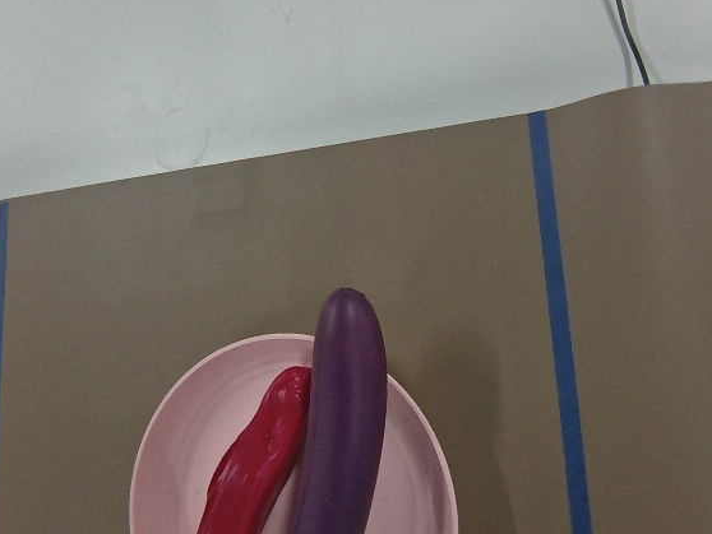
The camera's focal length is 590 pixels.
how far away is the point at (474, 181) from the camera in this shot
Report lengths in cm. Digits only.

35

Which of the point at (192, 177) and the point at (343, 119) is the camera farther from?

point at (343, 119)

Tell me the distance from the viewpoint to the point at (456, 222). Report lengths in cm. Digits only.

35

Tell me how much more distant the point at (167, 142) is than the point at (637, 365). Report lengths in cm. Digits only.

23

Say whether the point at (596, 45) is located less than 100 centimeters from the camera that shot this. Reply YES or NO.

YES.

How far apart are the point at (192, 177) and the point at (637, 365) in real space, point to point? Report lengths in cm. Digits only.

31

